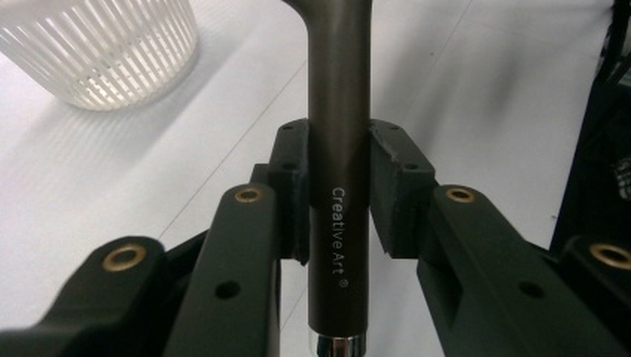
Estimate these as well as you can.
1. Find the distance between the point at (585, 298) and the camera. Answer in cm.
6.1 centimetres.
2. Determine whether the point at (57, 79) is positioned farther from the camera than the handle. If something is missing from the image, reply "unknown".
Yes.
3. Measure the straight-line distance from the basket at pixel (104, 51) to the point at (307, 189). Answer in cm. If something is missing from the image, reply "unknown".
18.5 centimetres.
